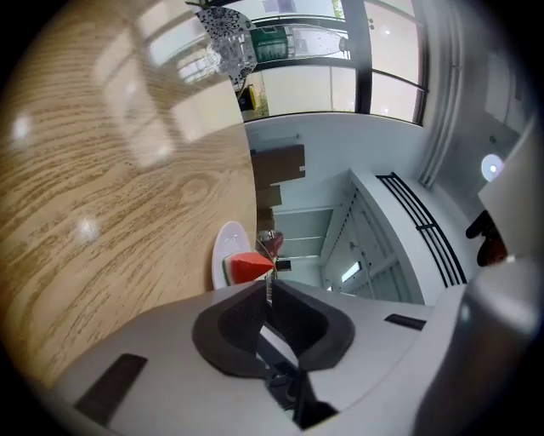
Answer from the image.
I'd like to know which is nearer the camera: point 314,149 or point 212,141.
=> point 212,141
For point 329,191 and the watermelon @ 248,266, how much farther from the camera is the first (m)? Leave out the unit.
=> 2.61
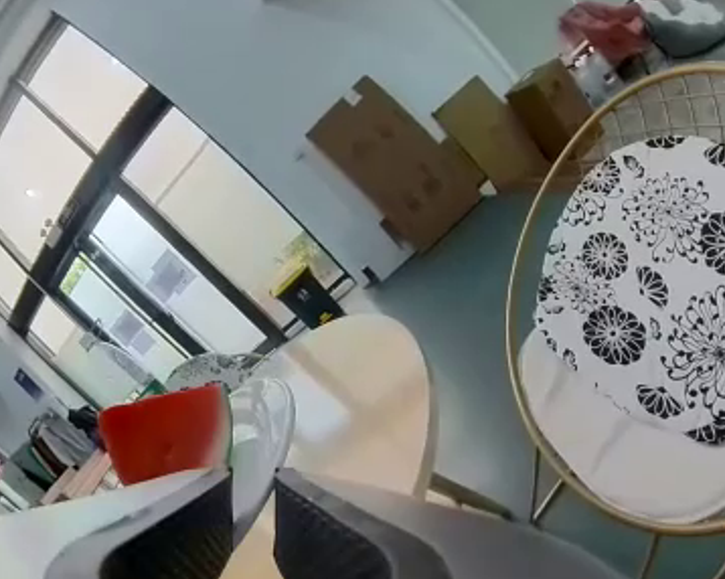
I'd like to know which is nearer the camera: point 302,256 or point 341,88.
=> point 341,88
